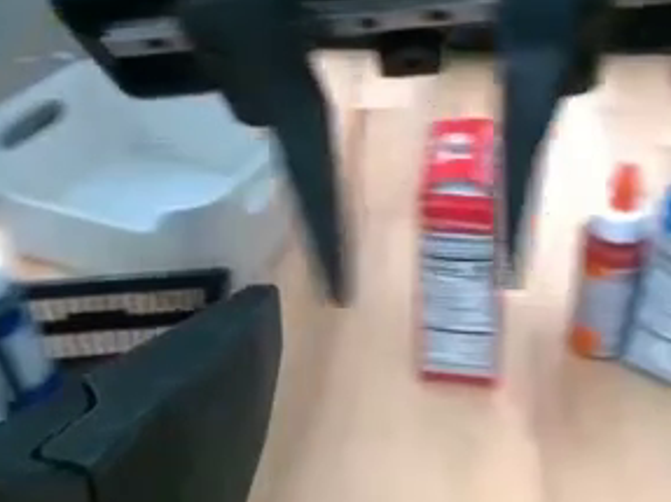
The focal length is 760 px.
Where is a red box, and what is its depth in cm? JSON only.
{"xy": [457, 187], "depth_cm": 34.2}
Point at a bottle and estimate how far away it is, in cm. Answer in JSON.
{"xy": [10, 372], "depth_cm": 36.1}
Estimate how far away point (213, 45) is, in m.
0.194
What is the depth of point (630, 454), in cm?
37.1
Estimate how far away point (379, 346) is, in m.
0.430
